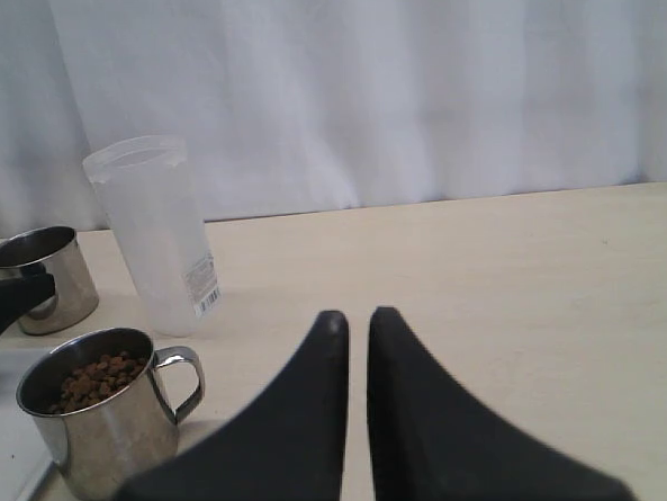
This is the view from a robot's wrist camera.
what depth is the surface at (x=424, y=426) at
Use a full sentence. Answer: The distance between the camera and the surface at (x=424, y=426) comes out to 0.072 m.
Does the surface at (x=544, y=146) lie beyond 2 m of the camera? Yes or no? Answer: No
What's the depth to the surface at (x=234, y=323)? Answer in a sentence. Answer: The surface at (x=234, y=323) has a depth from the camera of 0.549 m.
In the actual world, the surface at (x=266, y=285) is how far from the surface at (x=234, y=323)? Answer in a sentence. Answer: From the surface at (x=266, y=285) to the surface at (x=234, y=323) it is 0.069 m.
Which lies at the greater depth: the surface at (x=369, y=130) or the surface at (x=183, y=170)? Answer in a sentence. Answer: As for the surface at (x=369, y=130) and the surface at (x=183, y=170), the farther away is the surface at (x=369, y=130).
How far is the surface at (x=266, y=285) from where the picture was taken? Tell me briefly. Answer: The depth of the surface at (x=266, y=285) is 0.604 m.
